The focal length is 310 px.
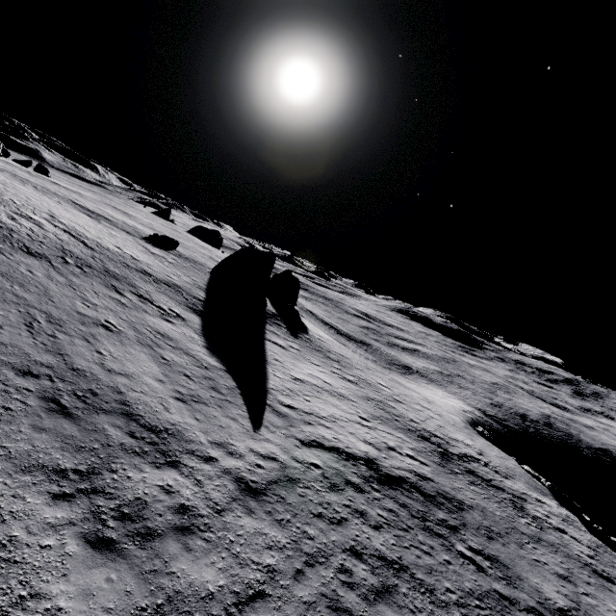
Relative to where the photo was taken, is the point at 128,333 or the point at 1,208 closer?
the point at 128,333

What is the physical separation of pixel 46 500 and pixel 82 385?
13.2ft

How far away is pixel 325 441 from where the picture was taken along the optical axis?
14648 mm

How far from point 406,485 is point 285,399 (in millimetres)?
7096

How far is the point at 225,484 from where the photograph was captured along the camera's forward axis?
938 cm

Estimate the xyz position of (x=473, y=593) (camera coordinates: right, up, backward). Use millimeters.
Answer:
(5355, -9258, -9992)

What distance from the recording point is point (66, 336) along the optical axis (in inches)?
451

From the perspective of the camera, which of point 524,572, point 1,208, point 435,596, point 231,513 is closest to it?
point 231,513

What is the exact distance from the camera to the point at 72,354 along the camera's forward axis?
10758 millimetres

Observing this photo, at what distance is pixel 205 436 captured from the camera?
11.0m

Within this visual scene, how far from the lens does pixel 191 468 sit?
9.33 meters

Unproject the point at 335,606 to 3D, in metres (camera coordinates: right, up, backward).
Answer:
(0.66, -7.23, -7.45)

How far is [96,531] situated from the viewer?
6.50m

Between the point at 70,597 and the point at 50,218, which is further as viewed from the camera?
the point at 50,218

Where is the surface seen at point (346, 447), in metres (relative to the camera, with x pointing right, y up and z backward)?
(1.90, -6.79, -15.05)

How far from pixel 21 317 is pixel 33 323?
0.43 metres

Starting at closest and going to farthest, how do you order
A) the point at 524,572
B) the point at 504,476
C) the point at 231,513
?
the point at 231,513, the point at 524,572, the point at 504,476

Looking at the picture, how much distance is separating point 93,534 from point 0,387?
478 centimetres

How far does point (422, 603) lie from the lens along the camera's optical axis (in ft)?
28.5

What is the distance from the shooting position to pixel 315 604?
728 centimetres

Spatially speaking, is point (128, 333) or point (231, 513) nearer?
point (231, 513)

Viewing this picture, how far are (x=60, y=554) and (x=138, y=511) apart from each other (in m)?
1.65

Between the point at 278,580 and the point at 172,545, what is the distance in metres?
2.67
